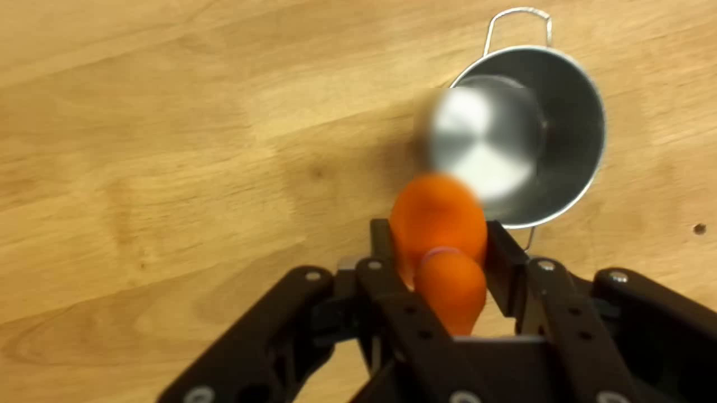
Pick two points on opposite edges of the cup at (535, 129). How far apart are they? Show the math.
True size ~ 10.2 cm
Edge pixels: (457, 77), (597, 170)
Apparent size = sqrt((597 - 457)**2 + (170 - 77)**2) = 168 px
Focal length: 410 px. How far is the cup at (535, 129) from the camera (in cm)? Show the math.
Depth = focal length * true size / apparent size = 410 * 10.2 / 168 = 24.9 cm
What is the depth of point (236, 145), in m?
0.280
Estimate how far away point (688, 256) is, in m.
0.303
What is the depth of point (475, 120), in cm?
27.9
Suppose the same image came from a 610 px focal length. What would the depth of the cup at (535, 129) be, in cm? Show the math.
Depth = focal length * true size / apparent size = 610 * 10.2 / 168 = 37.0 cm
